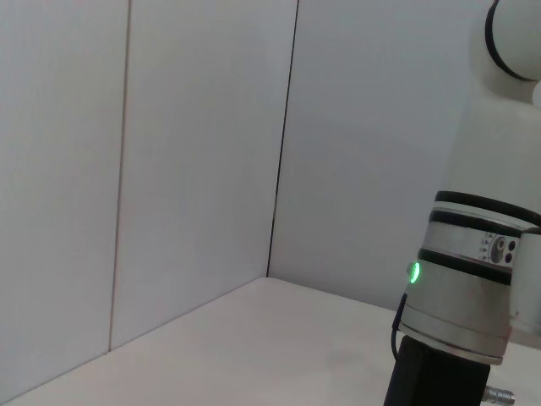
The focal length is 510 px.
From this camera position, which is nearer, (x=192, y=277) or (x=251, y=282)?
(x=192, y=277)

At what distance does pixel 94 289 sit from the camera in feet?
1.77

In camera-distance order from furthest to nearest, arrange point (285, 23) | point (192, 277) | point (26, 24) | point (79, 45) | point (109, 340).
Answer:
point (285, 23)
point (192, 277)
point (109, 340)
point (79, 45)
point (26, 24)

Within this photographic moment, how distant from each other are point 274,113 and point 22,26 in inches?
18.20

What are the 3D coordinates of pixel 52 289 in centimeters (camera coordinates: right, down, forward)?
(-20.0, 8.0, 49.0)

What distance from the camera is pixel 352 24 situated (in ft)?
2.66

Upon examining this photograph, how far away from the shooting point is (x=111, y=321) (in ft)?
1.88

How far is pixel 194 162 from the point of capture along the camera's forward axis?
65.7cm

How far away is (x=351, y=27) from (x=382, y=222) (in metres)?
0.31

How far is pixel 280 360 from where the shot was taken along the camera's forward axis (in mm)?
605

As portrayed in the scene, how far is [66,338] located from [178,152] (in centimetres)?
24.2

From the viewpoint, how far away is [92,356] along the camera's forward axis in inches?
21.88

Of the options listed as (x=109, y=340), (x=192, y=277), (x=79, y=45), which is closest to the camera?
(x=79, y=45)

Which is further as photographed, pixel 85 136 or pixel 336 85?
pixel 336 85

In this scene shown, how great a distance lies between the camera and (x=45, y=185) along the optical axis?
18.13 inches

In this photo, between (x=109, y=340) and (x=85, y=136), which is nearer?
(x=85, y=136)

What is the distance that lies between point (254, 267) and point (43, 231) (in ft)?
1.46

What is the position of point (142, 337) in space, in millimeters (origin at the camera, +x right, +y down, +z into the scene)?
(-147, 160, 622)

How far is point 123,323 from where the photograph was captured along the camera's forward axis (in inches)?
23.28

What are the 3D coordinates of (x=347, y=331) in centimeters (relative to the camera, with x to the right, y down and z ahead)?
(11.3, 17.4, 71.2)

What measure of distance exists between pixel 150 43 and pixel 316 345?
1.348 feet

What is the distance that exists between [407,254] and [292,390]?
0.36 metres

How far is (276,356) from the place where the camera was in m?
0.62
